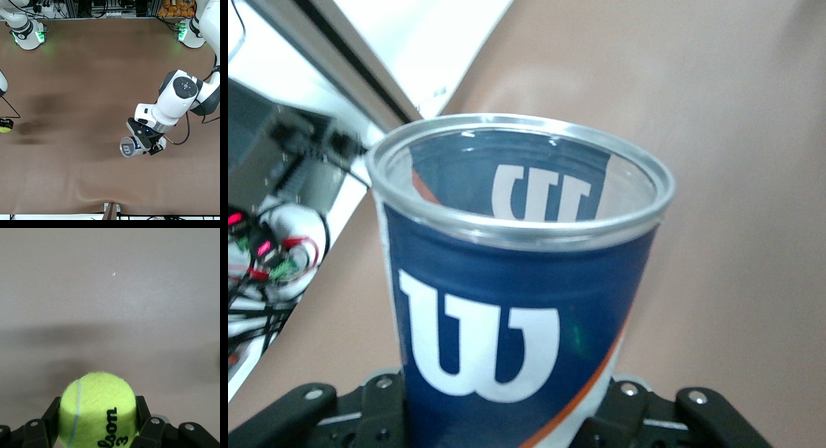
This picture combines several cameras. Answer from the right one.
Estimate the camera's range to the can at (508, 308).
a: 4.9 inches b: 1.9 inches c: 7.8 inches d: 3.0 inches
d
what is distance of pixel (238, 272) to the camera
a: 9.2 inches b: 17.1 inches
b
what depth is pixel (782, 175) at
a: 4.6 inches b: 8.3 inches c: 27.6 inches d: 15.1 inches
d
Determine the distance from the can at (508, 308) to pixel (788, 338).
a: 7.1 inches b: 15.1 inches
b
Depth estimate for pixel (546, 131), please.
a: 10.6 inches b: 21.4 inches c: 2.6 inches d: 5.2 inches
d
Seen from the camera, which is farther off, pixel (788, 338) or pixel (670, 14)?
a: pixel (788, 338) b: pixel (670, 14)
b
Q: distance between pixel (546, 131) and pixel (670, 14)?
a: 78.9 inches b: 16.9 inches c: 47.2 inches d: 28.2 inches
b
the depth at pixel (435, 201)?
a: 2.6 inches b: 9.9 inches c: 19.3 inches d: 5.0 inches
d
